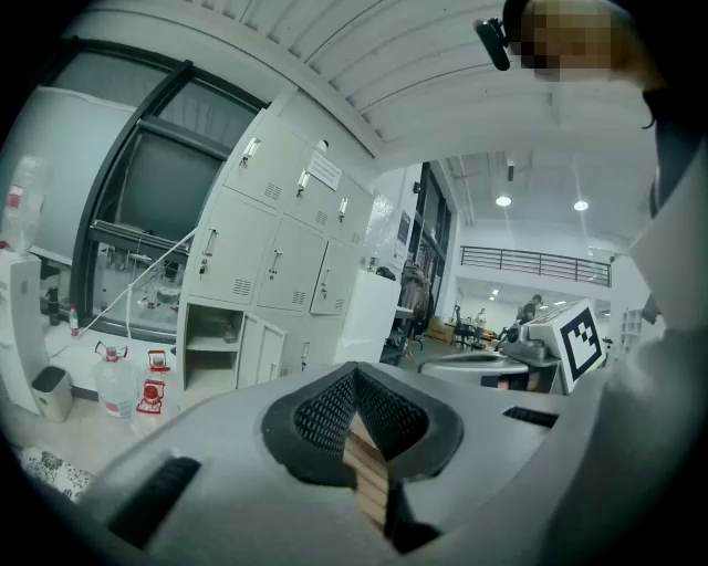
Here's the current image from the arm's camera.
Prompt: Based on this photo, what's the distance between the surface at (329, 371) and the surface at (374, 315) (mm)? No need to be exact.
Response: 1206 mm

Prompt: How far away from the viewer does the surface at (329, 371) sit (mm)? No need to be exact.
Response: 93 mm

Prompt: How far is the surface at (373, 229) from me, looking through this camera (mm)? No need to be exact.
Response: 1253 mm

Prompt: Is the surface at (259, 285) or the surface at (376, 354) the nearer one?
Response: The surface at (259, 285)

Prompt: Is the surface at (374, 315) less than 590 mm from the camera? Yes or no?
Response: No

